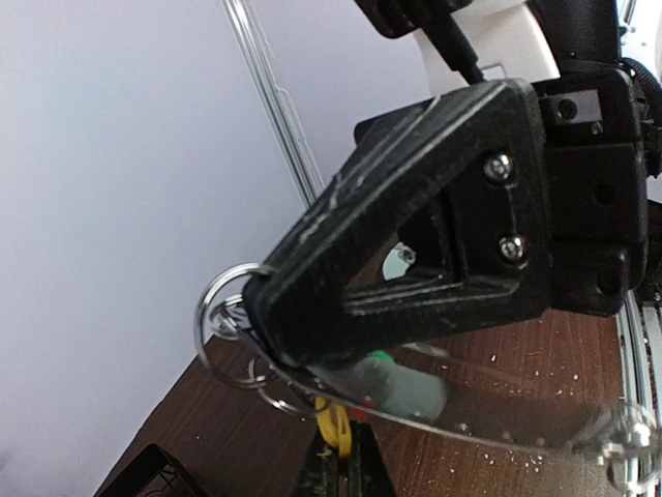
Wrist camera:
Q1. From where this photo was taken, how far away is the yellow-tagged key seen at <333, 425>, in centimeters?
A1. I'd estimate 8.1 cm.

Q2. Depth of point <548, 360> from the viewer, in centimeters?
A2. That's 38.7 cm.

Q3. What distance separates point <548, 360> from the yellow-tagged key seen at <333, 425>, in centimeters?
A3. It's about 42.1 cm.

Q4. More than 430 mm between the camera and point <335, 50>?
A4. Yes.

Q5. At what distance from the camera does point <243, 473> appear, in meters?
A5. It's roughly 0.395 m from the lens.

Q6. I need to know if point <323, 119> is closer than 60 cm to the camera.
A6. No.

